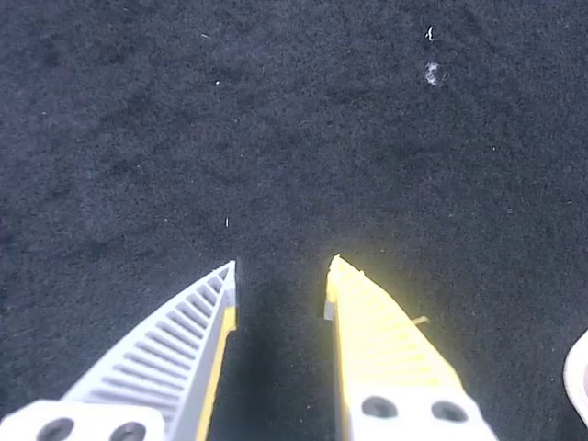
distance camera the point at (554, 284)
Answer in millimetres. Roughly 197 millimetres from the viewpoint.
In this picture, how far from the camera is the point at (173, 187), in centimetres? Maybe 15.4 centimetres.
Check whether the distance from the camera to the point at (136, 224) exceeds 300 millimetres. No
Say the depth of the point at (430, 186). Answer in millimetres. Close to 184 millimetres.
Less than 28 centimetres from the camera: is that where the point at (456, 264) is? Yes
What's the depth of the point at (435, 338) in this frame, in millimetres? The depth is 178 millimetres.
